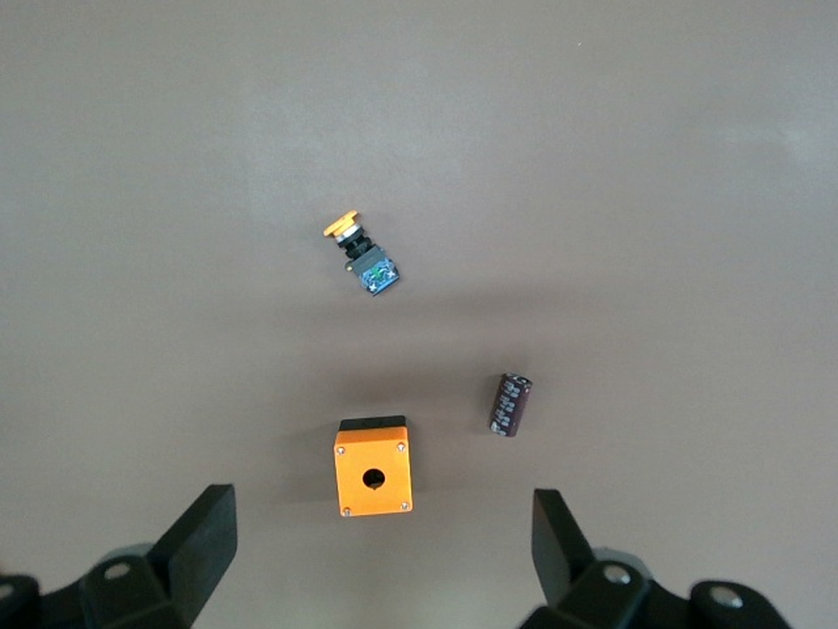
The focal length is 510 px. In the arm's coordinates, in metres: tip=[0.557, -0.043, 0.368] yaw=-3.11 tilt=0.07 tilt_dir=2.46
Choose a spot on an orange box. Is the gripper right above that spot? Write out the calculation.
Orange box: at (371, 446)
Where the gripper would land: (389, 317)
Offset right in the image ≈ -0.021 m
Offset up in the image ≈ -0.119 m
Image right, in the arm's axes = (cos(yaw), sin(yaw)) = (cos(-3.11), sin(-3.11)) = (-1.000, -0.032)
Image up, in the arm's axes = (-sin(yaw), cos(yaw)) = (0.032, -1.000)
Move = offset right × image right + offset up × image up = -0.021 × (-1.000, -0.032) + (-0.119) × (0.032, -1.000) = (0.017, 0.120) m
Goal = tip + move = (0.557, -0.043) + (0.017, 0.120) = (0.574, 0.077) m
Length of the move = √(0.017² + 0.120²) = 0.121 m
Lined up (within 0.02 m)? 0.121 ≥ 0.02, so no
